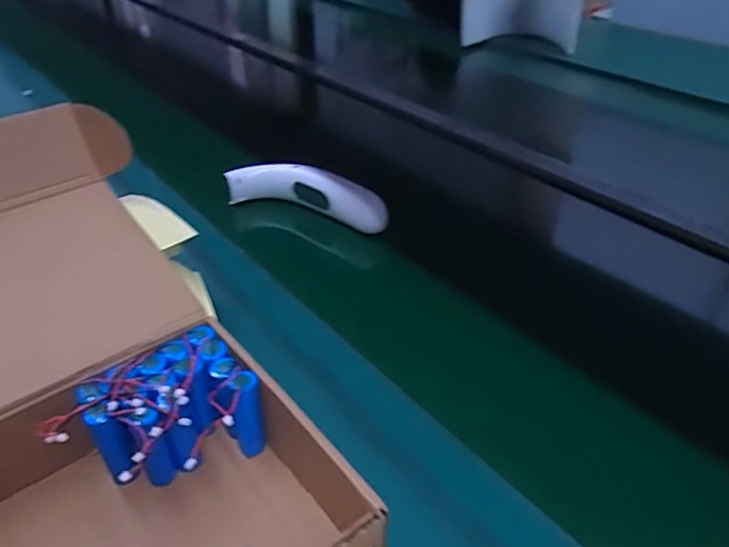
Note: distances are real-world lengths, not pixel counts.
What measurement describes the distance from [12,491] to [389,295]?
48.0 cm

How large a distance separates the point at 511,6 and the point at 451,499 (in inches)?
45.59

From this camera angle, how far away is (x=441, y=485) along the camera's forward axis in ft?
1.185

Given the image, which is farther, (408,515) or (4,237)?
(4,237)

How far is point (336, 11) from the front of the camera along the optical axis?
1.744m

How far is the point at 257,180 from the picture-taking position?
64.8cm

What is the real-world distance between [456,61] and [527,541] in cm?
106.1

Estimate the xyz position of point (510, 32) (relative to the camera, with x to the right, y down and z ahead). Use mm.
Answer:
(335, -553, 1258)

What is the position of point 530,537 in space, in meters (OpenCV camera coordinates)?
(0.101, 0.160, 0.333)

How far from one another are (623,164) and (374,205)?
81.9 centimetres

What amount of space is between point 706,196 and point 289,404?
3.767ft

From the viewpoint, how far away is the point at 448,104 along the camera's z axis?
122.5 cm

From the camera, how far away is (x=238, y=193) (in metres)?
0.650

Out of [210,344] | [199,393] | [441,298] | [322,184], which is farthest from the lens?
[441,298]

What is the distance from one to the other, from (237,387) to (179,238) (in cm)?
16.8

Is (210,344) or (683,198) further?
(683,198)

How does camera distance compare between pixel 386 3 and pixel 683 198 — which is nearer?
pixel 683 198

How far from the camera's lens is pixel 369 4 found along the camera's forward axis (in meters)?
1.735

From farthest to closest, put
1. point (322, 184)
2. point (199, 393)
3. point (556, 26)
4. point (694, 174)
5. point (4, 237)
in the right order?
point (556, 26), point (694, 174), point (322, 184), point (4, 237), point (199, 393)

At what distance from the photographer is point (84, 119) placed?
459mm

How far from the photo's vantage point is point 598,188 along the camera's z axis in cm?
67.3

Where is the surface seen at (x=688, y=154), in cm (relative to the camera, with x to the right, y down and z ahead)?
(66.7, -24.4, 112.6)

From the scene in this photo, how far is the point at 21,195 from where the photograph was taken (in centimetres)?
45.3
